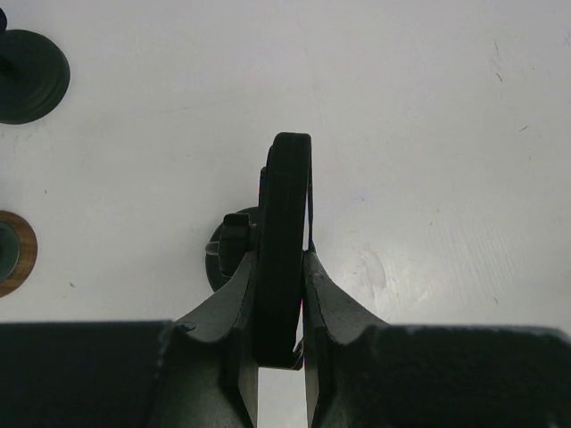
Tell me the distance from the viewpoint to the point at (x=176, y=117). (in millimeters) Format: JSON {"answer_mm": 396}
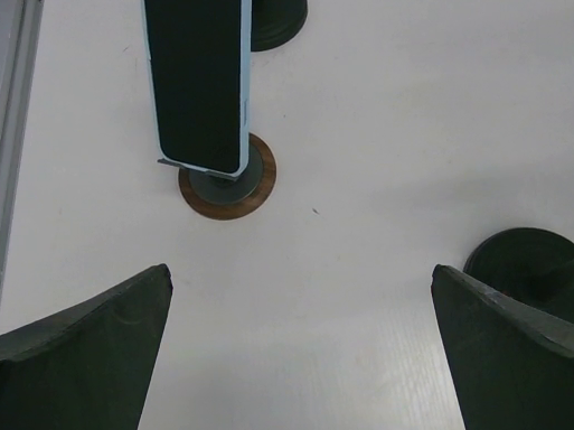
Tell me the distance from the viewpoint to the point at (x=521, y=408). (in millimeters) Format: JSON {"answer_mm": 85}
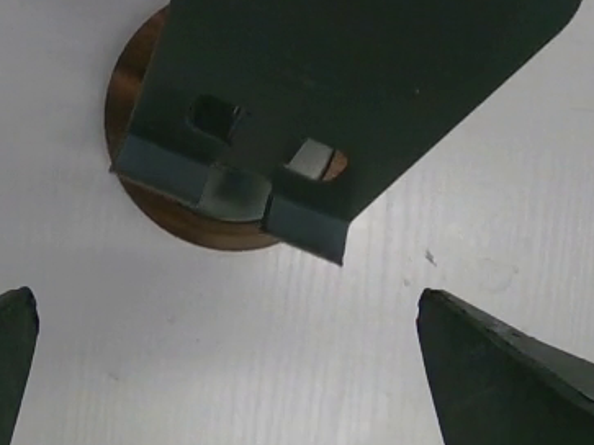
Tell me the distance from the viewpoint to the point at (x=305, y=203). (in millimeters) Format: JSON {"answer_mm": 178}
